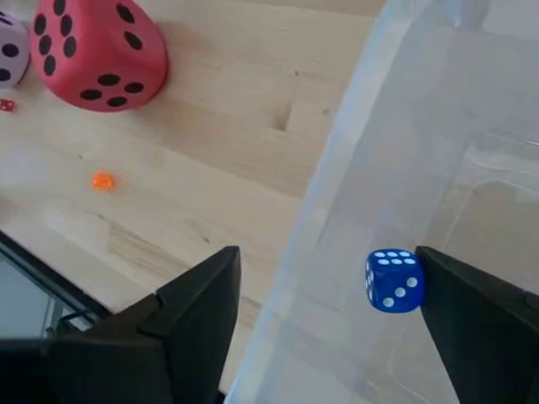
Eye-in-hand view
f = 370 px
Question: Find the distance between the red die at (100, 60) and the camera. Report lengths in inches.
Answer: 11.3 in

Question: To pick up the small blue die at (394, 271), how wide is it across in inches?
Answer: 0.6 in

Question: How far does the camera sit from the small blue die at (394, 271) in inches?
Answer: 3.9 in

Question: Range to the container at (490, 162) in inches?
Answer: 8.8 in

